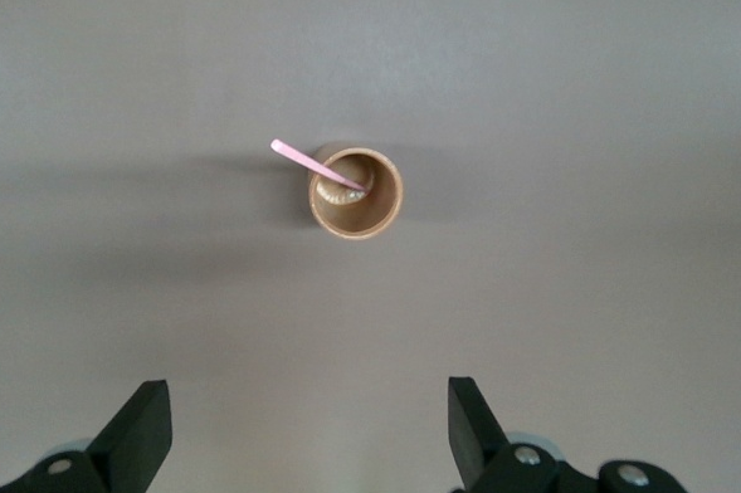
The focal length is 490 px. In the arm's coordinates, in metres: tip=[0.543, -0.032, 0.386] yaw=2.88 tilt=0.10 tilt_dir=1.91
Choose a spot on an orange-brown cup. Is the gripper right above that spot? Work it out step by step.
Orange-brown cup: at (351, 214)
Where the gripper would land: (307, 194)
Gap right in the image: about 0.045 m
Gap up in the image: about -0.015 m
Image right, in the arm's axes = (cos(yaw), sin(yaw)) = (cos(2.88), sin(2.88)) = (-0.966, 0.259)
Image up, in the arm's axes = (-sin(yaw), cos(yaw)) = (-0.259, -0.966)
Move = gap right * image right + gap up * image up = 0.045 * (-0.966, 0.259) + (-0.015) * (-0.259, -0.966) = (-0.040, 0.026) m
Target = tip + move = (0.543, -0.032) + (-0.040, 0.026) = (0.503, -0.006) m
Distance to move = sqrt((-0.040)^2 + 0.026^2) = 0.048 m
Lined up (within 0.02 m)? 0.048 >= 0.02, so no
